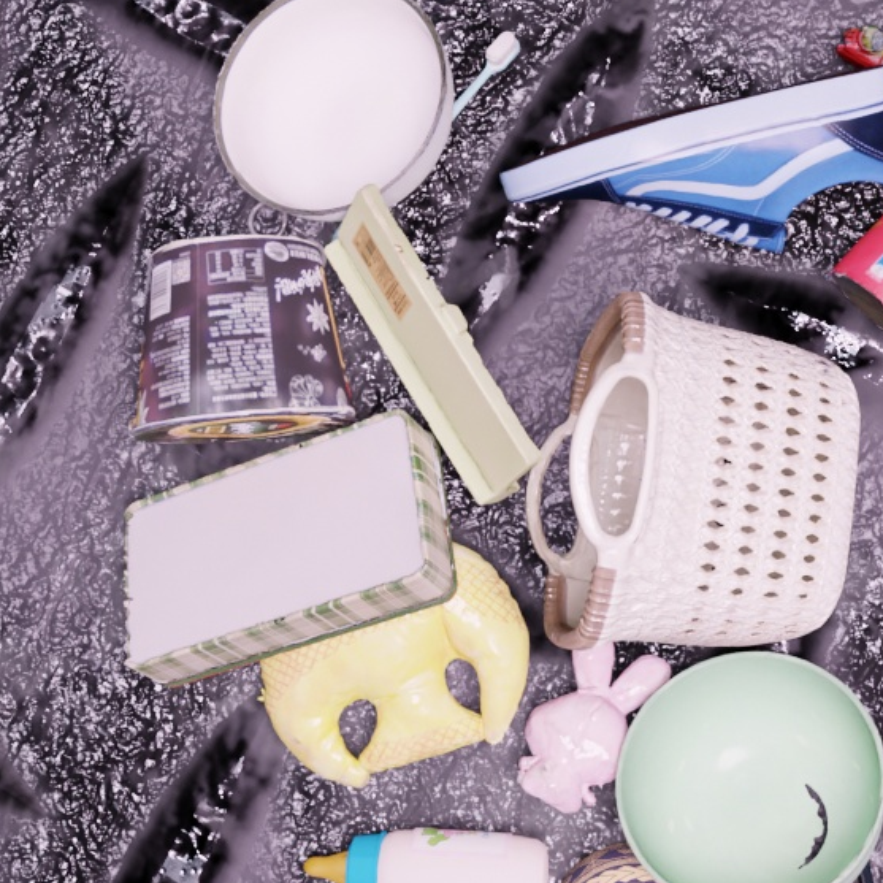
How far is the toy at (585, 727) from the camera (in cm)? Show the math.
Edges: (650, 655), (561, 812)
Physical size ≈ 10.7 cm
Size in pixels = sqrt((650 - 561)^2 + (812 - 655)^2) = 180 px
Focal length ≈ 1450 px
Depth = focal length * physical size / size in pixels = 1450 * 10.7 / 180 = 86.2 cm
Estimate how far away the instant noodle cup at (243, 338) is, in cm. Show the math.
Edges: (135, 408), (355, 408)
Physical size ≈ 13.2 cm
Size in pixels = 355 - 135 = 220 px
Depth = focal length * physical size / size in pixels = 1450 * 13.2 / 220 = 87.0 cm
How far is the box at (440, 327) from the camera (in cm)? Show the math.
Edges: (347, 210), (517, 489)
Physical size ≈ 19.4 cm
Size in pixels = sqrt((517 - 347)^2 + (489 - 210)^2) = 327 px
Depth = focal length * physical size / size in pixels = 1450 * 19.4 / 327 = 86.0 cm
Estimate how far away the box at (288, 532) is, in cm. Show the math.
Edges: (125, 599), (445, 498)
Physical size ≈ 19.9 cm
Size in pixels = sqrt((445 - 125)^2 + (599 - 498)^2) = 336 px
Depth = focal length * physical size / size in pixels = 1450 * 19.9 / 336 = 85.9 cm
